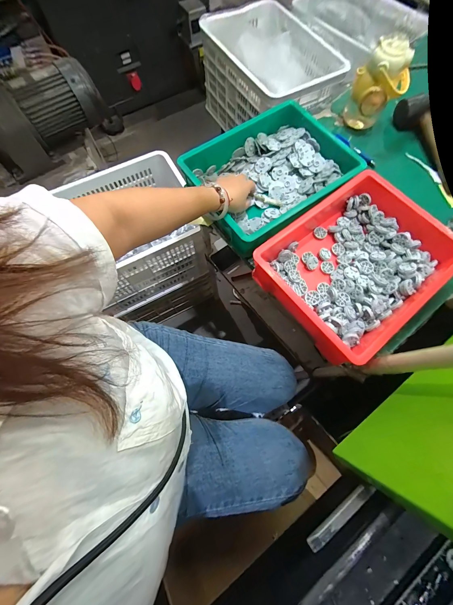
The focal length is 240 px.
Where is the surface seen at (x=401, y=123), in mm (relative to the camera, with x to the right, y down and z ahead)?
(505, -516, 693)

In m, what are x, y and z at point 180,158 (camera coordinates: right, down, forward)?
(-0.103, -0.319, 0.532)

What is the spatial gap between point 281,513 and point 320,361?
0.475 m

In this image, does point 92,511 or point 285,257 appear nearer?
point 92,511

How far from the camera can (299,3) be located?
106.4 cm

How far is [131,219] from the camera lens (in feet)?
1.089

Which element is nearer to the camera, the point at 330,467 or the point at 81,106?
the point at 330,467

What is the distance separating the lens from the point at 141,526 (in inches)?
7.62

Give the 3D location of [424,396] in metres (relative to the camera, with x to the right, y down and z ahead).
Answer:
(0.291, 0.138, 0.353)

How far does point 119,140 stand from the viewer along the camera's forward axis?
1.734 m

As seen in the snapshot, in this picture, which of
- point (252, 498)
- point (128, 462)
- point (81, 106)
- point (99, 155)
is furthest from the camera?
point (99, 155)

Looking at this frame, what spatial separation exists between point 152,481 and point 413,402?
0.373 metres

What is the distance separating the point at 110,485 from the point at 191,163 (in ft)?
1.978

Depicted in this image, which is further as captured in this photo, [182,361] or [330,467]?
[330,467]

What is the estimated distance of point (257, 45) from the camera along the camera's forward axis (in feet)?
3.467

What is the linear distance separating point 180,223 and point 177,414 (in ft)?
1.018

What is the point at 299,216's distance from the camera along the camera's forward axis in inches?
19.09

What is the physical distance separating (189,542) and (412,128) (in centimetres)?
142.2

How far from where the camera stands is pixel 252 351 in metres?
0.525

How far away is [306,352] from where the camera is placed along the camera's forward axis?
0.742 meters

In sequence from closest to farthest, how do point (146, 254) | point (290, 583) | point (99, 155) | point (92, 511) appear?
point (92, 511) < point (290, 583) < point (146, 254) < point (99, 155)

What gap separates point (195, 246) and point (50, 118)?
0.792 meters

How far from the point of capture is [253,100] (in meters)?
0.980
